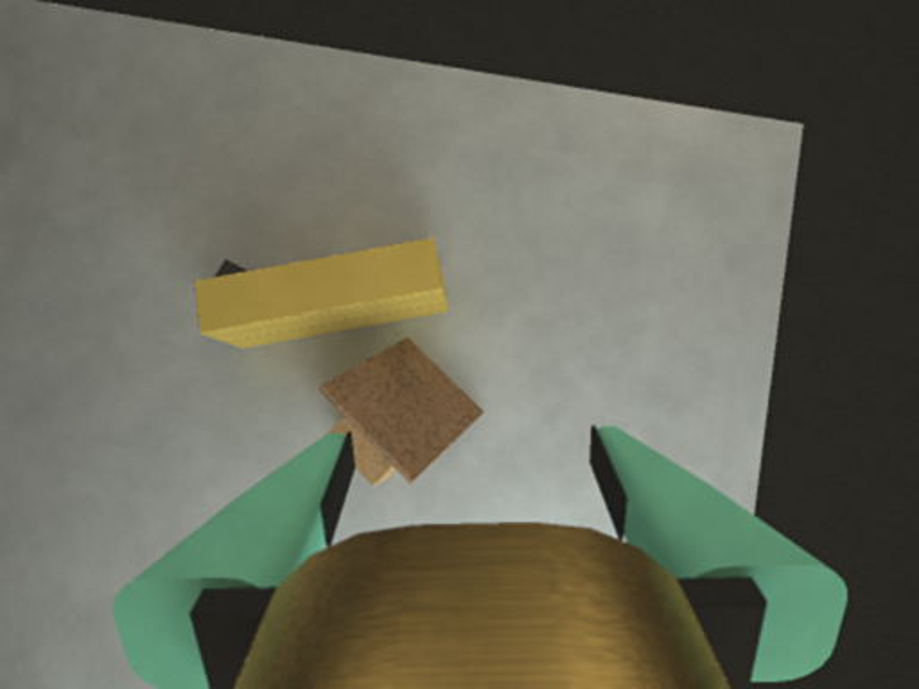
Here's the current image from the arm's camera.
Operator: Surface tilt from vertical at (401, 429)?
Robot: 37°.
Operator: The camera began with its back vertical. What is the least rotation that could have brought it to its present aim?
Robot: 81°.
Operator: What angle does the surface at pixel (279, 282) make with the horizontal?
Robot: 0°.
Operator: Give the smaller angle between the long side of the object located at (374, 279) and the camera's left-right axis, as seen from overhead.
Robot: 10°.
